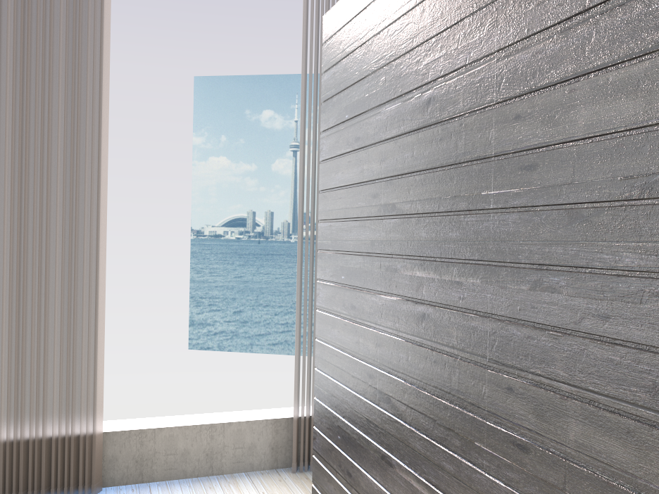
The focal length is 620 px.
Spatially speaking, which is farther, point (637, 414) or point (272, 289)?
point (272, 289)

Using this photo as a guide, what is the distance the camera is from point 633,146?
1.11 meters

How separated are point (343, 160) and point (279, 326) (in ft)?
101

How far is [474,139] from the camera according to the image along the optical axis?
5.18 feet

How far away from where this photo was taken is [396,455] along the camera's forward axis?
1.95m

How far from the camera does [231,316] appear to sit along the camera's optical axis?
109ft

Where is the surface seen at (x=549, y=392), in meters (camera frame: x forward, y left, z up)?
(1.30, -0.46, -0.30)

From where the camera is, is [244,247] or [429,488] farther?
[244,247]

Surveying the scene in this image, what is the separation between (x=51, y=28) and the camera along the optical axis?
2.73 m

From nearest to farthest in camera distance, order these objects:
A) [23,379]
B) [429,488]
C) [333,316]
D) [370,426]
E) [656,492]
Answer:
[656,492]
[429,488]
[370,426]
[333,316]
[23,379]

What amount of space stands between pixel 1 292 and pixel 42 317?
198mm

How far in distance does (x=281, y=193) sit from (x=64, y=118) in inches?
1184

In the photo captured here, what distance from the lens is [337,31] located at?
8.25ft

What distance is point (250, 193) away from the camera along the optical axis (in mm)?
32996

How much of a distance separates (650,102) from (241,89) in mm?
33362

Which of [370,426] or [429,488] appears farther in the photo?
[370,426]

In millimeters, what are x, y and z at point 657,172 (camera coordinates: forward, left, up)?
(1058, -555, 127)

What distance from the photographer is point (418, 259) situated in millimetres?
1851

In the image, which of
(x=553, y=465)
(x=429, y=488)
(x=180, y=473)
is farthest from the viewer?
(x=180, y=473)

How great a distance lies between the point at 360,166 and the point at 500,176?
85 centimetres

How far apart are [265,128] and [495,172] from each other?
32.1 metres

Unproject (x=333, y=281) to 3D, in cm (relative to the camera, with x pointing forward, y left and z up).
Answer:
(250, -2, -14)

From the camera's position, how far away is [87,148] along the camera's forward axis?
2783mm
